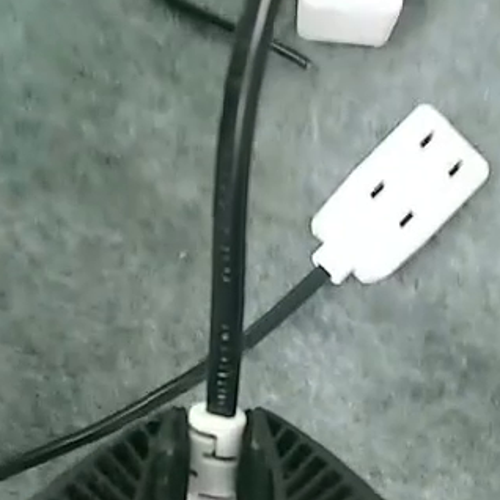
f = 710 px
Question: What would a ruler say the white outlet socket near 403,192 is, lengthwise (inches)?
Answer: Roughly 2.3 inches.

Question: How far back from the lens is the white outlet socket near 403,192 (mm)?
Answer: It's roughly 226 millimeters from the lens.

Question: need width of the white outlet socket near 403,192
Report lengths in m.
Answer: Roughly 0.032 meters.

